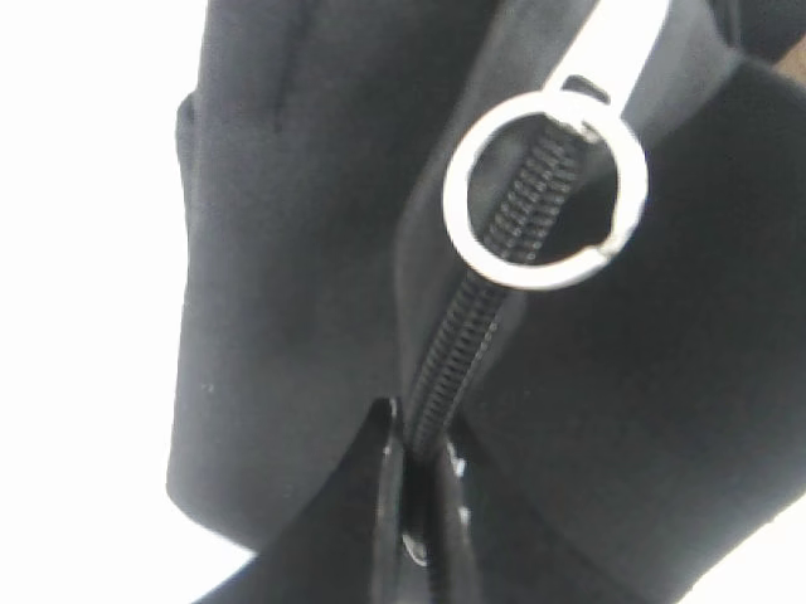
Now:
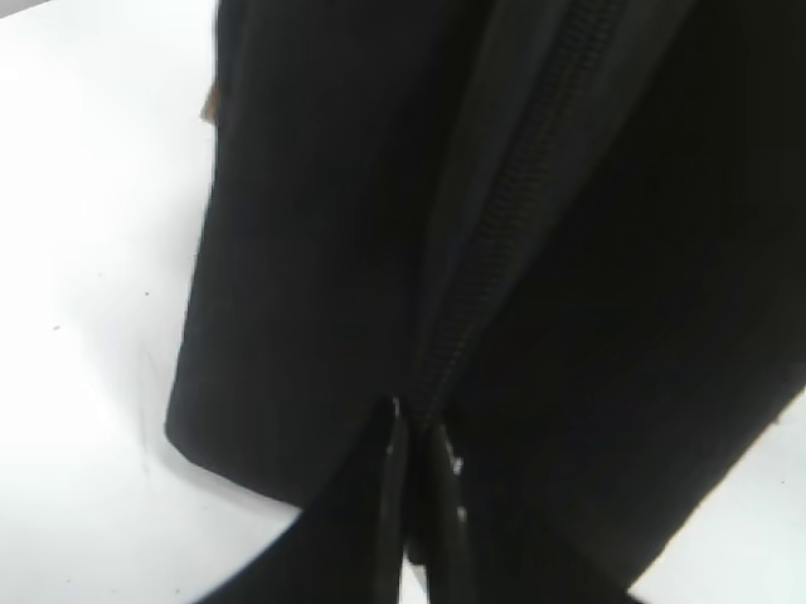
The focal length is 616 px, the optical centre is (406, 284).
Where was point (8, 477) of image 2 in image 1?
out of view
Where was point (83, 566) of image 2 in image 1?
out of view
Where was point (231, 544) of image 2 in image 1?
out of view
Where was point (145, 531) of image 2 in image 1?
out of view
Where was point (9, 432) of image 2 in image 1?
out of view
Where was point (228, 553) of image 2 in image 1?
out of view
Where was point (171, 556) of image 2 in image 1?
out of view
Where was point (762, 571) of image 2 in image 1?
out of view
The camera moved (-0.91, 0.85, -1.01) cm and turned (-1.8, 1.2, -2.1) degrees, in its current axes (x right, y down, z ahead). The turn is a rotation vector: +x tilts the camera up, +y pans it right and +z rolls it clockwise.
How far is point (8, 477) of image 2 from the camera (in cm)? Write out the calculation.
In image 1: out of view, so can't triangulate
Depth by eye: about 15.3 cm
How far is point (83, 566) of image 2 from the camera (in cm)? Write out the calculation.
In image 1: out of view, so can't triangulate
Depth by eye: about 14.7 cm
